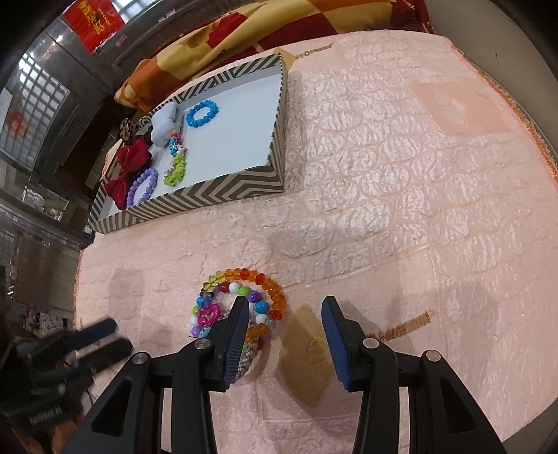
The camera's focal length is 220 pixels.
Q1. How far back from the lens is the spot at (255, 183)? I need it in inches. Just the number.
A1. 6.2

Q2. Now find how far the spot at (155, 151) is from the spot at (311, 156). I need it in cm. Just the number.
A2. 26.2

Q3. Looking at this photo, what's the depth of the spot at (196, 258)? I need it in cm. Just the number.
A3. 18.2

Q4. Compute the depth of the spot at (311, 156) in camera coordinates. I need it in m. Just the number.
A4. 0.176

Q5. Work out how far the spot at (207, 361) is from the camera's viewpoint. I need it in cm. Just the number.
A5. 7.1

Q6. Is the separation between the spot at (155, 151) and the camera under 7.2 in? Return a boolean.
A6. False

